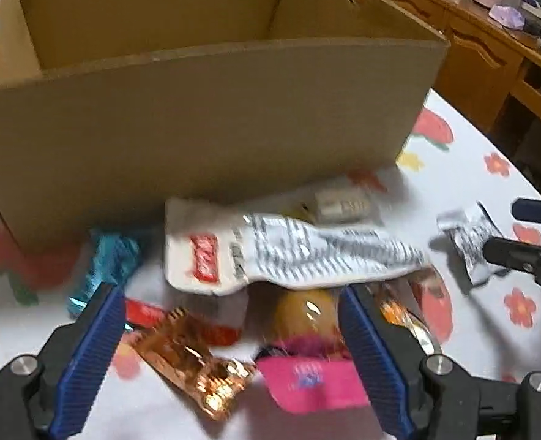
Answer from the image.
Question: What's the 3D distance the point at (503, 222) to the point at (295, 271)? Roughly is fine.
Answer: 9 inches

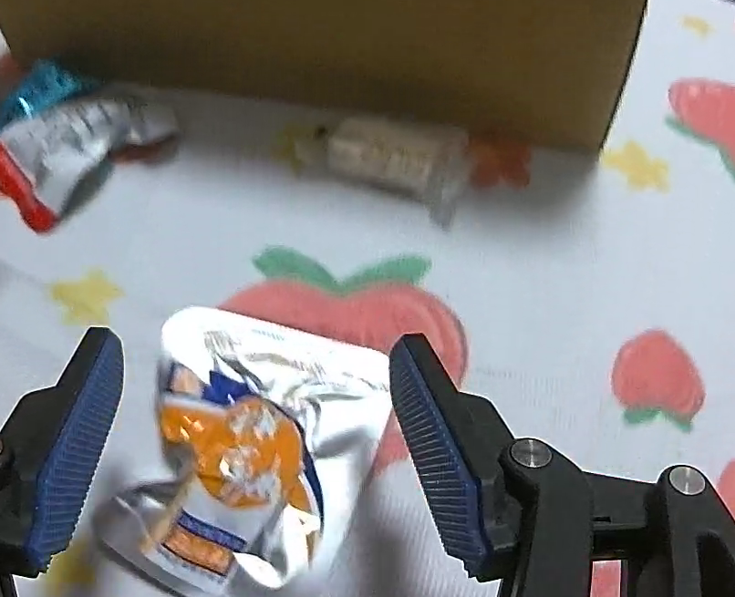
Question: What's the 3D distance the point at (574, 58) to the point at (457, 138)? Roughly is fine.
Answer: 2 inches

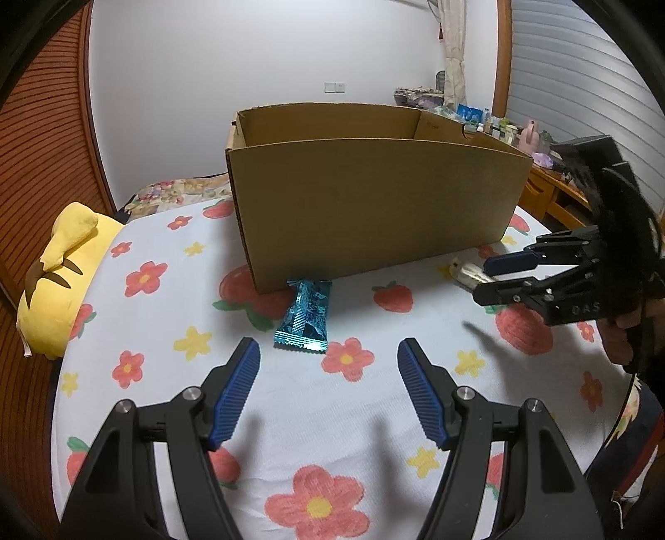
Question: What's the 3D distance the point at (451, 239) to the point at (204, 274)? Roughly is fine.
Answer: 10 inches

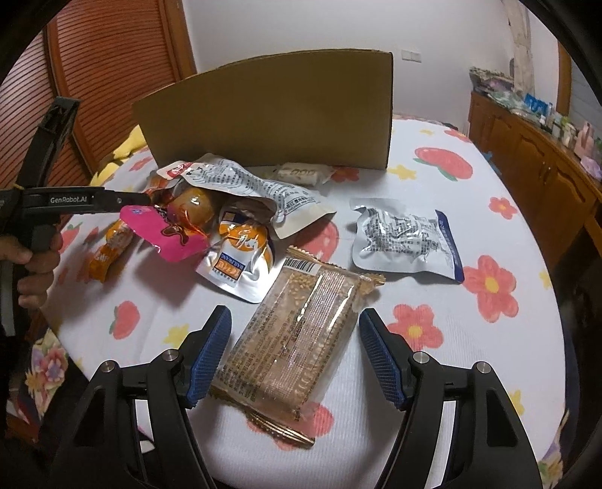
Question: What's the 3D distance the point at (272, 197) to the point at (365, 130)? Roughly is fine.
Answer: 4 inches

